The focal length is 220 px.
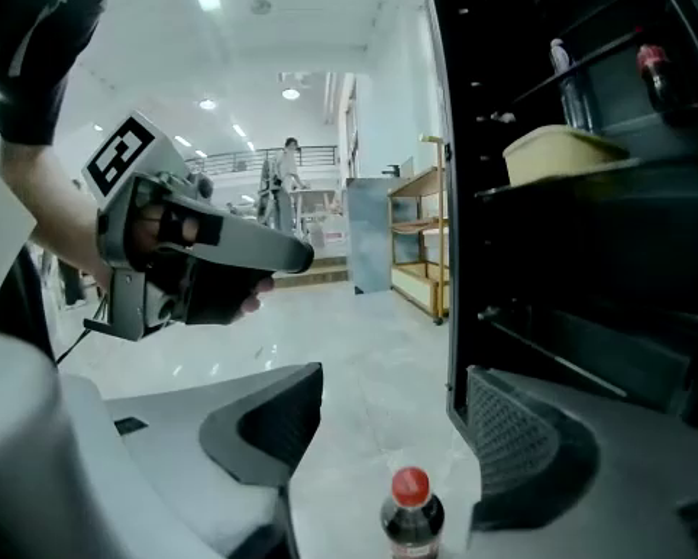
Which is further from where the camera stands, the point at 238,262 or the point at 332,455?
the point at 332,455

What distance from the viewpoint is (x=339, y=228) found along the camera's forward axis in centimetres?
238.4

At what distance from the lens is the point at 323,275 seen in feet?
6.77

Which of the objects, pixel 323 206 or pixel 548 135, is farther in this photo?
pixel 323 206

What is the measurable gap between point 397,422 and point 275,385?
50.4cm

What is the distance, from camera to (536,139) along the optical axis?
0.14 meters

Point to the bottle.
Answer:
(411,519)

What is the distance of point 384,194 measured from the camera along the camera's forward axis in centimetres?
142.4

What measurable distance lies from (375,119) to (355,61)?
943mm

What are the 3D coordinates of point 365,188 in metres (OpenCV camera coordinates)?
(0.100, -0.616, 1.410)

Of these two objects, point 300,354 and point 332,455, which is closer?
point 332,455

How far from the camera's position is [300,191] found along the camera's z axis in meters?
2.79

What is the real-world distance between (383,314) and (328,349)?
402mm

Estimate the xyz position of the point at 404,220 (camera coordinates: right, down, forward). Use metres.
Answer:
(0.388, -0.415, 1.467)

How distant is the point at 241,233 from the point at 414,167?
5.439 ft

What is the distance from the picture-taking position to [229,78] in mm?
2463

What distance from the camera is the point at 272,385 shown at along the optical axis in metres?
0.07

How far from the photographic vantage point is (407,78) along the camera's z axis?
132.8cm
